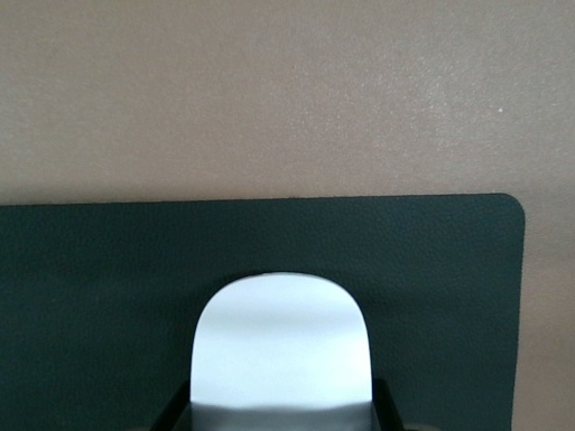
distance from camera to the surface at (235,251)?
It's about 6.1 inches away.
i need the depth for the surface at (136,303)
Its depth is about 6.1 inches.
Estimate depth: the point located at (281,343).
About 5.7 inches.
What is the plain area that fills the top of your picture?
A beige-brown surface
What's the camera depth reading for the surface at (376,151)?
6.0 inches, roughly.
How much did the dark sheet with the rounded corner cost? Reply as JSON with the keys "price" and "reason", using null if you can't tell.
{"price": null, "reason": "The photo shows no price, so I can't tell what it cost."}
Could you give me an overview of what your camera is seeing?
I see a plain beige-brown surface with a dark, leather-textured mat that has a rounded corner on the right. A smooth white piece with a rounded top rises from the bottom edge in front of the mat, with black parts showing on either side of it.
